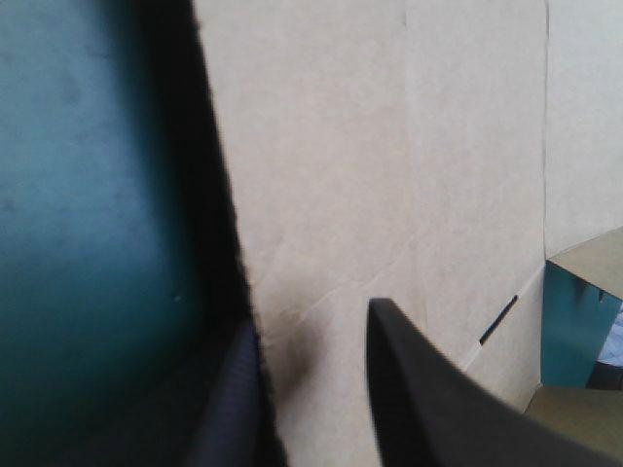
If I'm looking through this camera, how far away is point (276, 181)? 10.9 centimetres
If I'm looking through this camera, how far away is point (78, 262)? 8.4 centimetres
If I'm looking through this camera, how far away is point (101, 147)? 8.5 centimetres
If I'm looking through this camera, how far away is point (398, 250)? 16.2 centimetres
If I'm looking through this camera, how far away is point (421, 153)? 16.9 centimetres
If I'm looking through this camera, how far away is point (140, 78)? 8.8 centimetres
